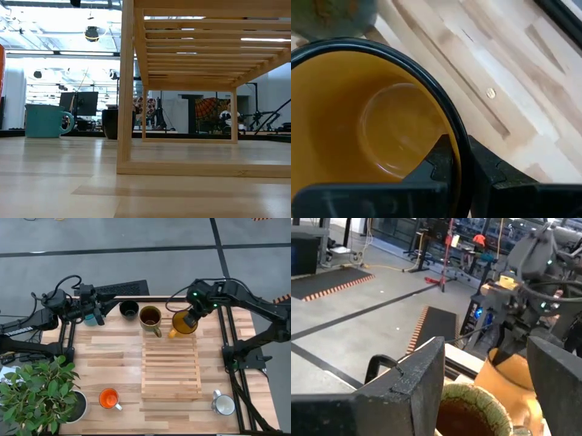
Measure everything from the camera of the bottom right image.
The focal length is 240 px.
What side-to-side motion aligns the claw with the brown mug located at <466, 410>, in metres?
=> left: 0.008 m
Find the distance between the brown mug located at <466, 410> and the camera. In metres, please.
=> 0.311 m
